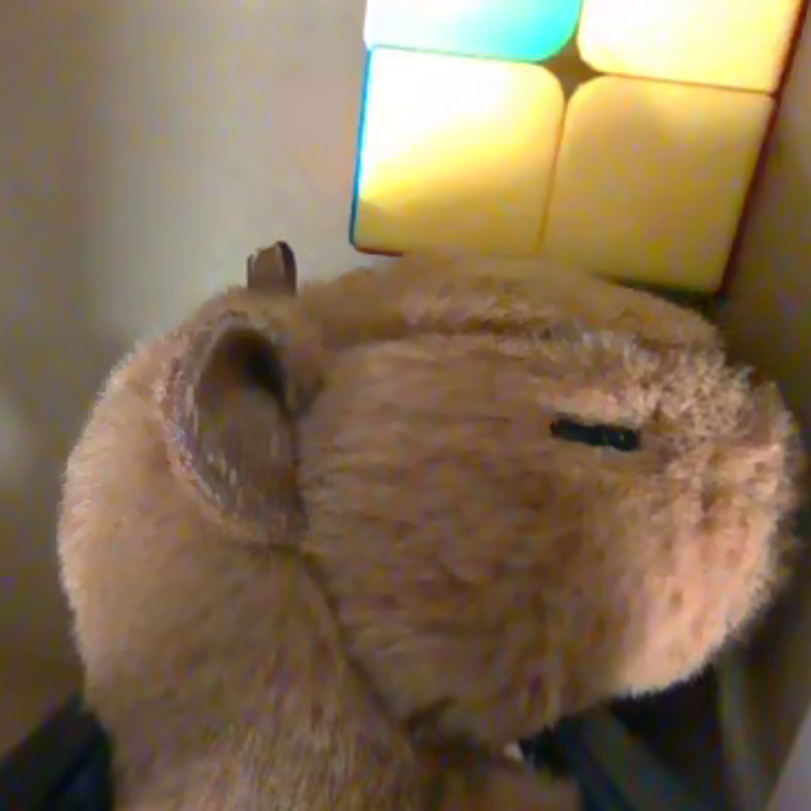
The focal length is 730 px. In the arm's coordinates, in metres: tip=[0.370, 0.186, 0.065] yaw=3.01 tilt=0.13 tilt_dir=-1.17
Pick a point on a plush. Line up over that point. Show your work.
Plush: pixel (458, 541)
Where the gripper would land: (361, 456)
Offset right in the picture ≈ 0.012 m
Offset up in the picture ≈ 0.029 m, after correcting for the viewing angle (in raw pixels, the point is below the landing spot)
Picture right, in the arm's axes = (cos(yaw), sin(yaw)) = (cos(3.01), sin(3.01)) = (-0.991, 0.131)
Picture up, in the arm's axes = (-sin(yaw), cos(yaw)) = (-0.131, -0.991)
Move = offset right · picture right + offset up · picture up = 0.012 · (-0.991, 0.131) + 0.029 · (-0.131, -0.991) = (-0.016, -0.027) m
Target = tip + move = (0.370, 0.186) + (-0.016, -0.027) = (0.354, 0.159) m
Distance to move = √((-0.016)² + (-0.027)²) = 0.031 m
Already lined up (within 0.02 m)? 0.031 ≥ 0.02, so no
